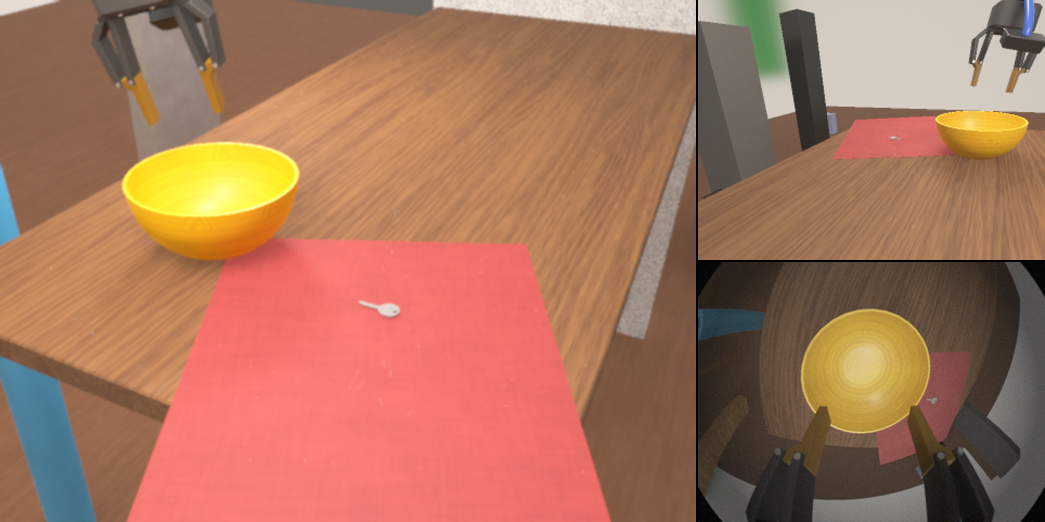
measured depth of the key at pixel <932, 399>: 32.7 cm
camera-to-bowl at pixel <865, 370> distance: 23.7 cm
far object point <865, 322> vs point <861, 359>: point <861, 359>
